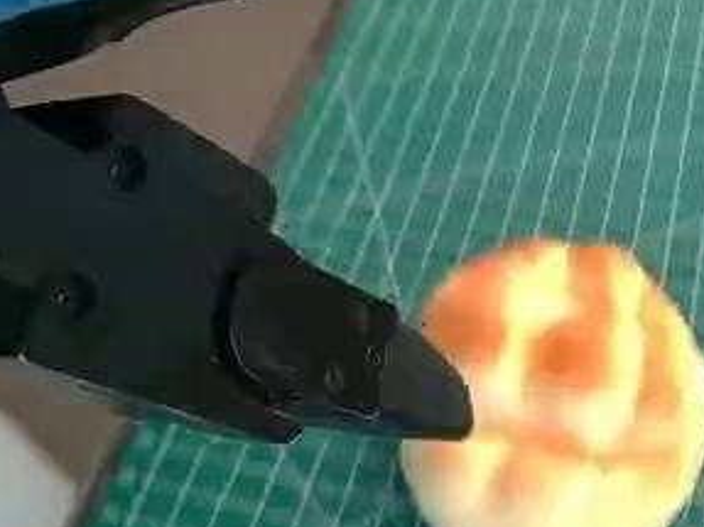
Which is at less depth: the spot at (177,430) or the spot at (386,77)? the spot at (177,430)
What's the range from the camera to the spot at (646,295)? about 0.211 metres
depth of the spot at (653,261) about 0.263 metres
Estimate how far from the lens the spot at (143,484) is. about 0.248 metres
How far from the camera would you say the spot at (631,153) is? about 0.285 metres
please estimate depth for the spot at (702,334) about 0.248 metres
